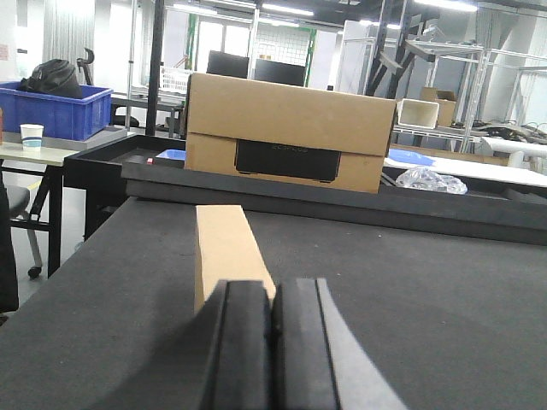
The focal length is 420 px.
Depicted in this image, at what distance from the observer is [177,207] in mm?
965

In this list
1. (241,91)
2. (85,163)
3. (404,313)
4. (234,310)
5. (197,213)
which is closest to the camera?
(234,310)

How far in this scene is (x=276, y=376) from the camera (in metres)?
0.08

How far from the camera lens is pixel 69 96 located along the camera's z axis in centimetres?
162.4

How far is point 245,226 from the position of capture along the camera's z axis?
0.45 meters

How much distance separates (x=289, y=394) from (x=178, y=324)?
484mm

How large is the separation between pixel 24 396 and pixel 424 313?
1.721 feet

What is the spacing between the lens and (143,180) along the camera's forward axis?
37.99 inches

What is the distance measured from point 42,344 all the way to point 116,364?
8.8 centimetres

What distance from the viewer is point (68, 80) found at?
64.15 inches

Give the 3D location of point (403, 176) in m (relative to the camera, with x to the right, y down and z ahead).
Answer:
(0.619, -0.048, 1.880)

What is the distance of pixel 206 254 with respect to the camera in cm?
37.7

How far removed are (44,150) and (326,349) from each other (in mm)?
1591

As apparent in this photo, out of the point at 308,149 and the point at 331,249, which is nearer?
the point at 331,249

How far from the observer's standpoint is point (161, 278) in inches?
24.92

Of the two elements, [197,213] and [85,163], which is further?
[85,163]

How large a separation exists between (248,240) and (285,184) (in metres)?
0.58

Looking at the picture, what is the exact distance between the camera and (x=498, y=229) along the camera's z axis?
103.3 centimetres

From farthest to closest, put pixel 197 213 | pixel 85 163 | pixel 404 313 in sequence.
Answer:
pixel 85 163, pixel 404 313, pixel 197 213

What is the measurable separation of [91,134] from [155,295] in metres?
1.26

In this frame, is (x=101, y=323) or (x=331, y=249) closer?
(x=101, y=323)

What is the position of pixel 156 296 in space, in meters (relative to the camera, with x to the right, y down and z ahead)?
(-0.147, 0.150, 0.581)

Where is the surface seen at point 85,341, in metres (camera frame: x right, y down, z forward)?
(-0.198, 0.170, 0.471)
